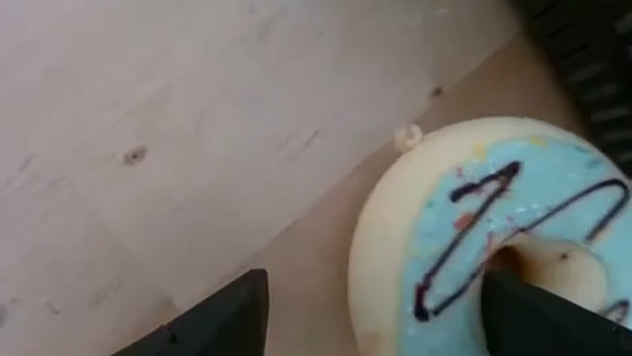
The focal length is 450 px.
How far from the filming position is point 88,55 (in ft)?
0.37

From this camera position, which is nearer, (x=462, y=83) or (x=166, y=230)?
(x=166, y=230)

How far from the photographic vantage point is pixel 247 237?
4.55 inches

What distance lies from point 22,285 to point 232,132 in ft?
0.20

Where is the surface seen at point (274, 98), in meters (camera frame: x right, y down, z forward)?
(-0.011, -0.021, 0.122)

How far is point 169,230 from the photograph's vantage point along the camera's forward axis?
0.11 m

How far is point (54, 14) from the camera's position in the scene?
0.11 meters

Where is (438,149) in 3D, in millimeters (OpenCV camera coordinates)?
(30, -7, 107)

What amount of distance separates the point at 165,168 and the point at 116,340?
0.142 feet

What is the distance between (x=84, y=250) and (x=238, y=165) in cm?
4.2

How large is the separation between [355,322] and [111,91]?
8.3 centimetres

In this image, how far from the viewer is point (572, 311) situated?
0.08 meters

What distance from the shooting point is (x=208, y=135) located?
4.60 inches

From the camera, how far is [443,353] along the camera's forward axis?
9.8 cm

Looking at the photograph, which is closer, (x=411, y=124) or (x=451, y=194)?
(x=451, y=194)

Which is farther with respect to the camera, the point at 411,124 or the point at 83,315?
the point at 411,124

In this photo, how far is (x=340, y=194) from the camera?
4.81 inches
